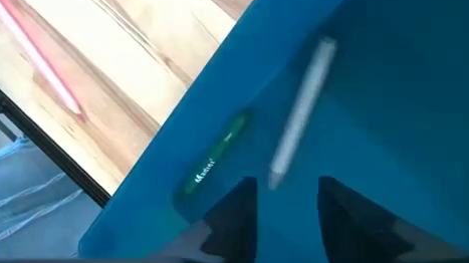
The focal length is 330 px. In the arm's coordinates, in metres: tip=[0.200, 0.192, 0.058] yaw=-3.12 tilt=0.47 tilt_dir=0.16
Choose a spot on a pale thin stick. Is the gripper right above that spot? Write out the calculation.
Pale thin stick: at (301, 111)
Where the gripper would land: (341, 123)
Error right in the image ≈ -0.020 m
Error up in the image ≈ 0.004 m
Image right, in the arm's axes = (cos(yaw), sin(yaw)) = (cos(-3.12), sin(-3.12)) = (-1.000, -0.022)
Image up, in the arm's axes = (-sin(yaw), cos(yaw)) = (0.022, -1.000)
Move = error right * image right + error up * image up = -0.020 * (-1.000, -0.022) + 0.004 * (0.022, -1.000) = (0.020, -0.004) m
Goal = tip + move = (0.200, 0.192) + (0.020, -0.004) = (0.220, 0.188) m
Distance to move = sqrt(0.020^2 + (-0.004)^2) = 0.02040 m
Lined up (within 0.02 m)? 0.02040 >= 0.02, so no
